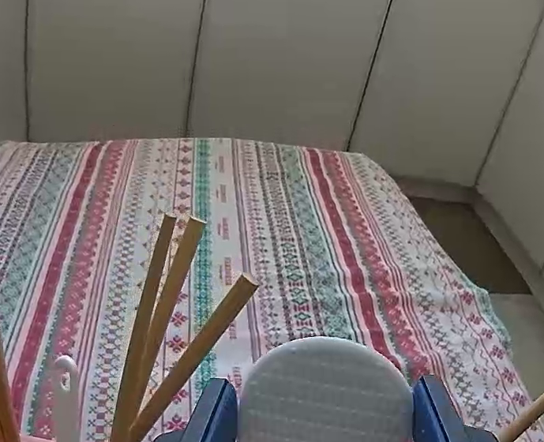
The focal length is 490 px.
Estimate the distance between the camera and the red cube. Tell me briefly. The camera can't see the red cube from here.
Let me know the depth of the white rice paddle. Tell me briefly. Around 4.2 inches.
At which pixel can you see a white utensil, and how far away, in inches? [68, 421], 7.7 inches
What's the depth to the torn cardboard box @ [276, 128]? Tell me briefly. This photo doesn't show any torn cardboard box.
